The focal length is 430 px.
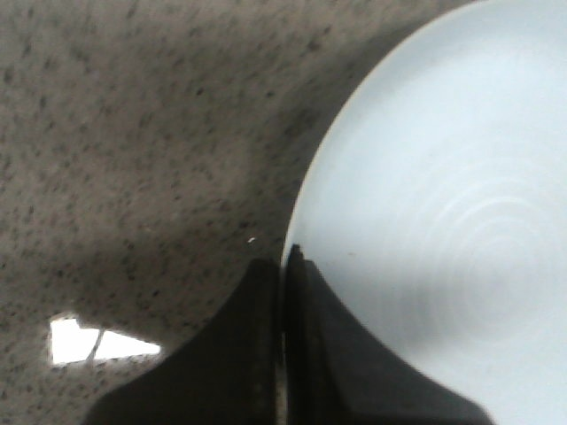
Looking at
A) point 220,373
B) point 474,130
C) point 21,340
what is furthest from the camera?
point 474,130

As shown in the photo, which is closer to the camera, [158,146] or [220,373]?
[220,373]

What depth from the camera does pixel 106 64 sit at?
0.151 metres

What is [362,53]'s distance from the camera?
0.166 meters

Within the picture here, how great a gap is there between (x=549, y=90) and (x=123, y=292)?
17.2cm

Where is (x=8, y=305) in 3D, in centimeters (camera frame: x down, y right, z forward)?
(3.7, -9.0, 14.3)

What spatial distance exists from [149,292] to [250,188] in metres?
0.050

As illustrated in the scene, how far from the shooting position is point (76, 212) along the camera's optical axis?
0.147 meters

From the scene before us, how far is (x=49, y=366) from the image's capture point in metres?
0.144

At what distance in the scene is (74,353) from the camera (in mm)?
145

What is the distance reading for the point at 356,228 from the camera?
15.6cm

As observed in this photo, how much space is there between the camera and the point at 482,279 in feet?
0.551

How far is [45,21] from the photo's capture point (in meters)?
0.148

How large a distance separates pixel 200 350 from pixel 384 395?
3.1 centimetres

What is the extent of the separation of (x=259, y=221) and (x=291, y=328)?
0.061 metres

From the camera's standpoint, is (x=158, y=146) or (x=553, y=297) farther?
(x=553, y=297)

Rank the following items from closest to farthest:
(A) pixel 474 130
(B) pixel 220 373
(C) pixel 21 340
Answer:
1. (B) pixel 220 373
2. (C) pixel 21 340
3. (A) pixel 474 130

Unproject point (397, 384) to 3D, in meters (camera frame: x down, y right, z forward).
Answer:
(0.029, 0.017, 0.066)

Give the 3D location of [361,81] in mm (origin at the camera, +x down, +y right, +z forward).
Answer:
(-43, 29, 165)

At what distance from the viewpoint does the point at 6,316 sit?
0.467 ft

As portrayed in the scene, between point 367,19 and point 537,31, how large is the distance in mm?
62

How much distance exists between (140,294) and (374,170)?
0.093 meters

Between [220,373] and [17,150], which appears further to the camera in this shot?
[17,150]
